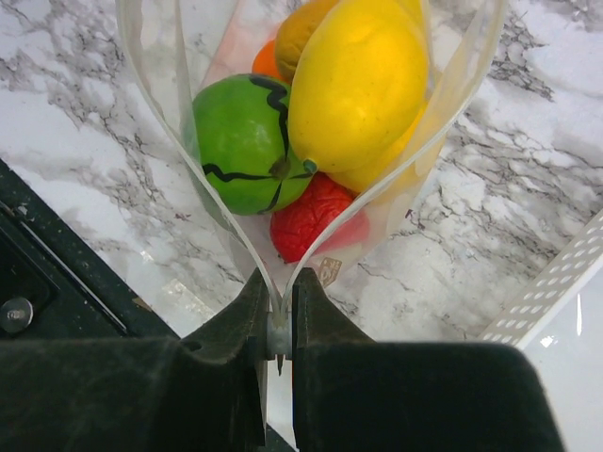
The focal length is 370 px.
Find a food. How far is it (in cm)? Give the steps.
Location: (250, 164)
Edges: (231, 76), (268, 212)
Apparent span = sqrt((268 - 231)**2 + (212 - 76)**2) = 141 px
Physical span ~ 7.6 cm
Distance from the camera = focal length * physical span / apparent span = 370 * 7.6 / 141 = 19.9 cm
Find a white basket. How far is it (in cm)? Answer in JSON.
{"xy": [578, 261], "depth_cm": 25.5}
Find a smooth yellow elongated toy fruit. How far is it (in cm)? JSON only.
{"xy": [356, 179], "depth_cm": 19.6}
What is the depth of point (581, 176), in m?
0.318
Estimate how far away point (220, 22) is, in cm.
36.8
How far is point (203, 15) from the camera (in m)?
0.371
